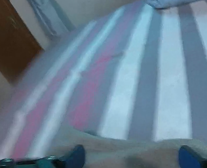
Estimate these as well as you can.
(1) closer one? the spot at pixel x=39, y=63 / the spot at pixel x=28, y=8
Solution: the spot at pixel x=39, y=63
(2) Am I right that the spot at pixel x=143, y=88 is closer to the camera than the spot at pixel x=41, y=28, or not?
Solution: yes
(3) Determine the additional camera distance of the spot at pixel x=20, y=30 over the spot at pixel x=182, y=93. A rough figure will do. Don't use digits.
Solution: one hundred fifty centimetres
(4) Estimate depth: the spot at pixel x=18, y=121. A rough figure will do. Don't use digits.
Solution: sixty-two centimetres
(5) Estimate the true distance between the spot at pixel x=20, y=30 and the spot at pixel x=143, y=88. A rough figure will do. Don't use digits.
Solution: one hundred seventy-nine centimetres
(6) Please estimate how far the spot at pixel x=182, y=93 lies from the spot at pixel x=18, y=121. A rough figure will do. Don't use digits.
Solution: fifty-five centimetres
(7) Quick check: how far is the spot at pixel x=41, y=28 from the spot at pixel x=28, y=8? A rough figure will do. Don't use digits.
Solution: twenty-four centimetres
